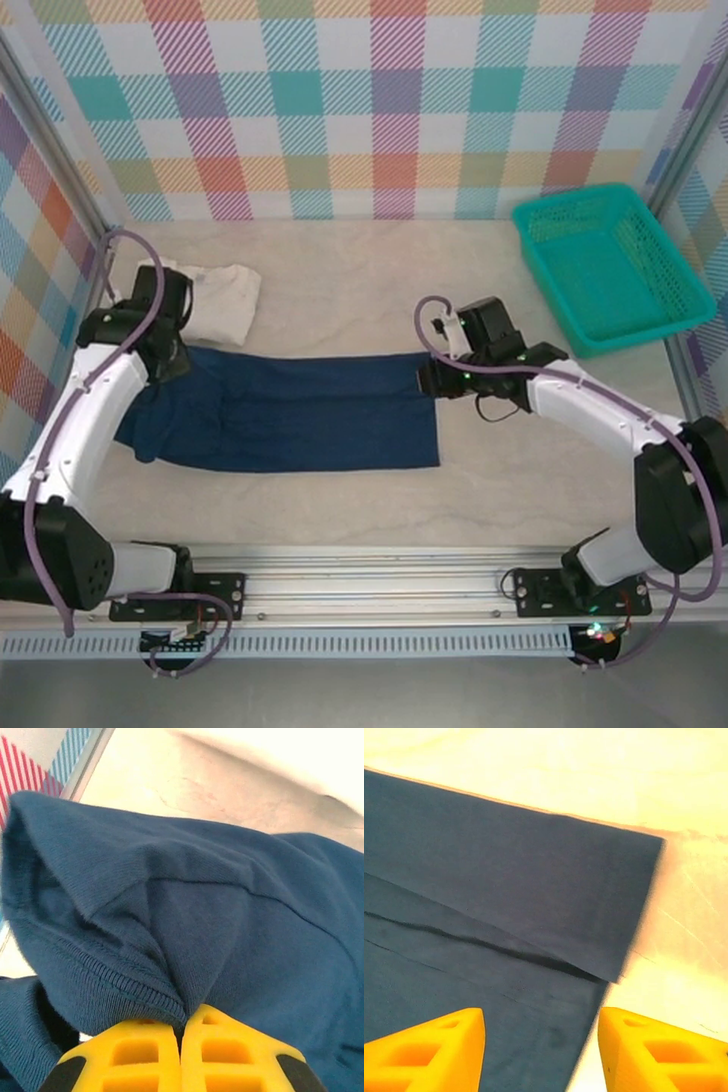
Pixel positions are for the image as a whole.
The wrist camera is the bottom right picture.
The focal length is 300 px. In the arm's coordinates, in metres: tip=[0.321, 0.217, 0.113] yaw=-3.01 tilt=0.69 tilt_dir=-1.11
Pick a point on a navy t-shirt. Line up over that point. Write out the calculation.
Navy t-shirt: at (463, 895)
Going straight down, the gripper lands at: (580, 995)
Offset right in the picture ≈ -0.083 m
Offset up in the picture ≈ 0.071 m
Picture right, in the arm's axes = (cos(yaw), sin(yaw)) = (cos(-3.01), sin(-3.01)) = (-0.991, -0.131)
Picture up, in the arm's axes = (-sin(yaw), cos(yaw)) = (0.131, -0.991)
Move = offset right * picture right + offset up * picture up = -0.083 * (-0.991, -0.131) + 0.071 * (0.131, -0.991) = (0.092, -0.059) m
New position = tip + move = (0.321, 0.217) + (0.092, -0.059) = (0.413, 0.158) m
Distance to move = sqrt(0.092^2 + (-0.059)^2) = 0.109 m
Lined up before moving (within 0.02 m)? 0.109 >= 0.02, so no
